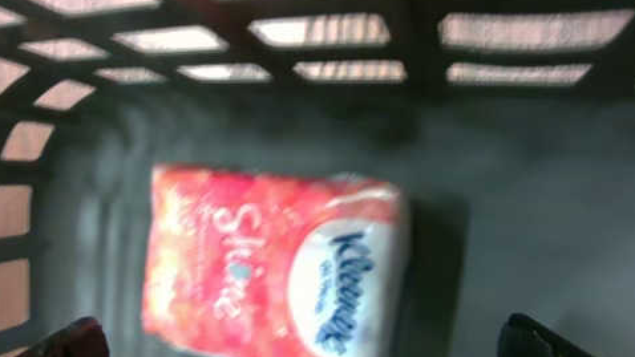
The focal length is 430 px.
[request] Distance from camera to the surface at 581,82: does it exceed 6 centimeters?
[reply] Yes.
[request] Answer this for the image: the surface at 424,65 closer to the camera than the surface at 37,219?
[reply] Yes.
[request] In the actual world, the surface at 581,82 is how far from the surface at 37,219?
[reply] 18.9 centimeters.
